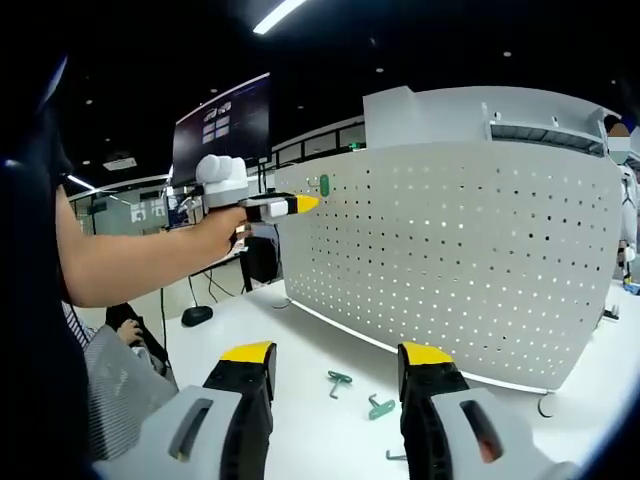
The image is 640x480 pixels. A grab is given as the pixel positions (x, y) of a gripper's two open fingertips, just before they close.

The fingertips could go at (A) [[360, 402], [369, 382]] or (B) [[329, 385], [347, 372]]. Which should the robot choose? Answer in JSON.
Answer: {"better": "B", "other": "misses"}

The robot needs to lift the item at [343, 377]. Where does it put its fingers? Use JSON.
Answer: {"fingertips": [[331, 389], [347, 369]]}

